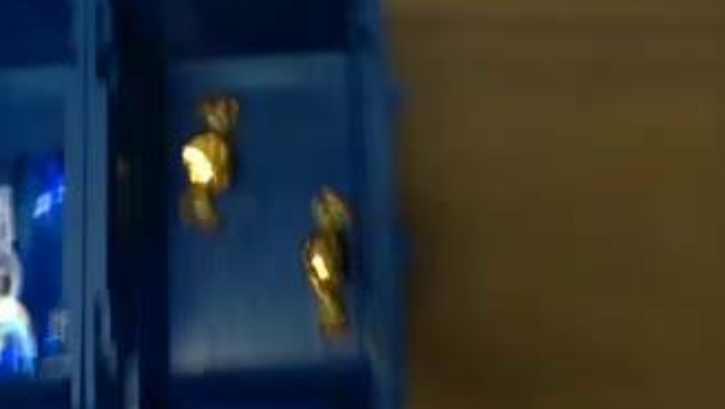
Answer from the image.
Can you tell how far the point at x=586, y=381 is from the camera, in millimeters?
307 millimeters.
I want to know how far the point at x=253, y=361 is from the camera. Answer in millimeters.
295 millimeters.
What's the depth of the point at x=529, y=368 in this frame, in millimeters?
306 millimeters.
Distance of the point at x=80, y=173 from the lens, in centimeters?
22.3 centimeters.
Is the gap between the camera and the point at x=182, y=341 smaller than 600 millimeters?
Yes.
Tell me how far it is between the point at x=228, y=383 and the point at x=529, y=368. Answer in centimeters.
12.4 centimeters.
